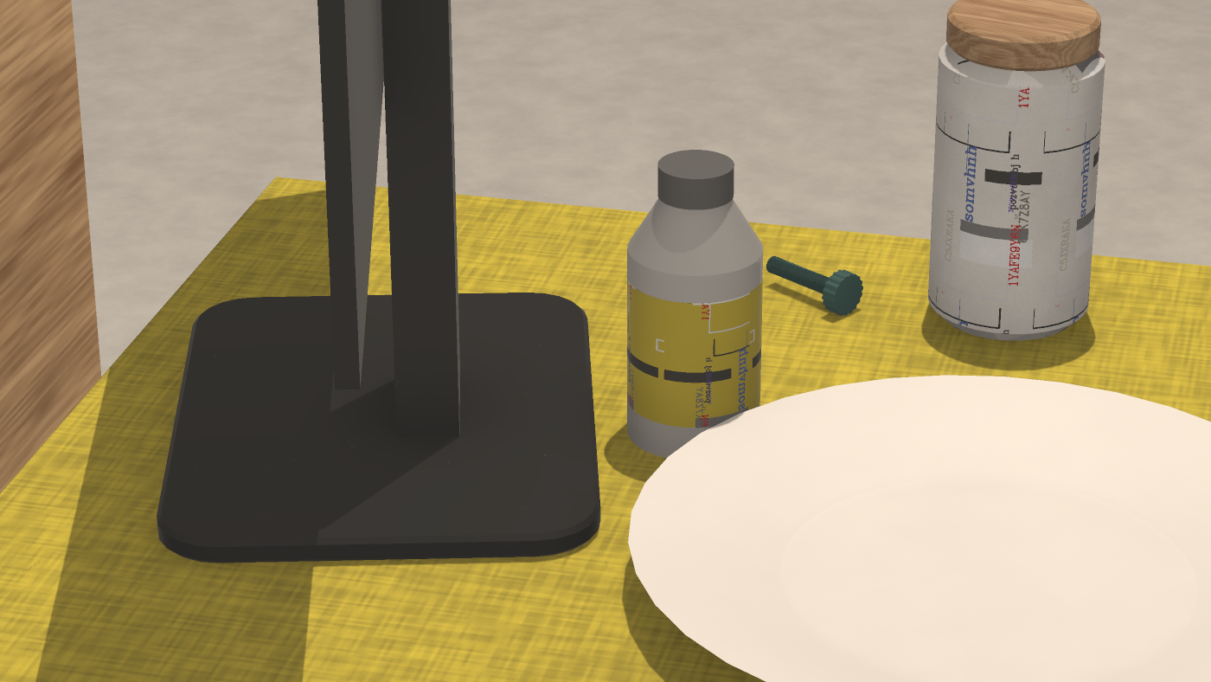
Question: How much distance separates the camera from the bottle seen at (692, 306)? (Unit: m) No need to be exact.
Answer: 1.3

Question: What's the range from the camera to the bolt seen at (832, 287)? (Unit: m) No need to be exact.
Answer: 1.4

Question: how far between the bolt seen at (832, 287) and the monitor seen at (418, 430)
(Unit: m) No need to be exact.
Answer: 0.2

